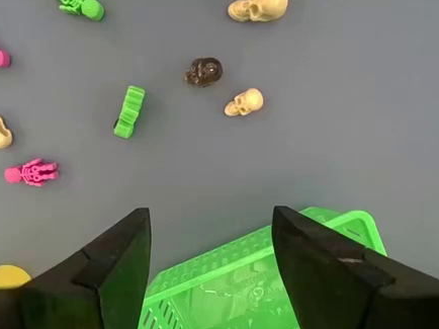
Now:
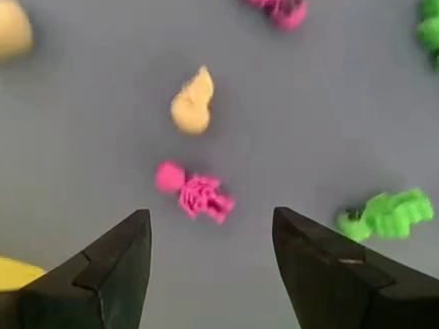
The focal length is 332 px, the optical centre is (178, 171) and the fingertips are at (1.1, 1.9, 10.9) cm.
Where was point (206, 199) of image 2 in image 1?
[37, 173]
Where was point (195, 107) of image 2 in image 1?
out of view
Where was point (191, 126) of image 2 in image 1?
out of view
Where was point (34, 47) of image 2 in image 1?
out of view
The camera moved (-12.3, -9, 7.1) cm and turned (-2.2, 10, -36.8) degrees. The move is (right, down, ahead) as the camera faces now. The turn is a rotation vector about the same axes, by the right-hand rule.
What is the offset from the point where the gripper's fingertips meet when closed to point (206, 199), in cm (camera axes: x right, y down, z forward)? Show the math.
Same point in image 1: (37, 173)
Lens distortion: small
Without the rotation = (37, 173) rotated by (2.2, -10, 36.8) degrees = (0, 48)
Parallax in x = 0 - 206 = -206 px
Pixels from centre = 0 - 178 = -178 px
Depth = (focal length * move right - pixels from centre * move ahead) / parallax = (332 * (-12.3) - (-178) * 7.1) / (-206) = (-4083.6 - (-1263.8)) / (-206) = -2819.8 / (-206) = 13.7 cm
Right of the camera = (x - centre x) * depth / focal length = (206 - 178) * 13.7 / 332 = 1.2 cm
Down from the camera = (y - centre y) * depth / focal length = (199 - 171) * 13.7 / 332 = 1.2 cm
Offset = (right, down, depth) - fingertips = (1.2, 1.2, 13.7) - (1.1, 1.9, 10.9) = (0.1, -0.7, 2.8) cm
Between the fingers? no
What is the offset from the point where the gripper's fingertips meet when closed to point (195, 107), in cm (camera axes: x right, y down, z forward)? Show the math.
Same point in image 1: out of view, so can't triangulate
Depth: about 12.6 cm
Right of the camera = (x - centre x) * depth / focal length = (195 - 178) * 12.6 / 332 = 0.6 cm
Down from the camera = (y - centre y) * depth / focal length = (107 - 171) * 12.6 / 332 = -2.4 cm
Offset = (right, down, depth) - fingertips = (0.6, -2.4, 12.6) - (1.1, 1.9, 10.9) = (-0.5, -4.3, 1.7) cm
Between the fingers? no
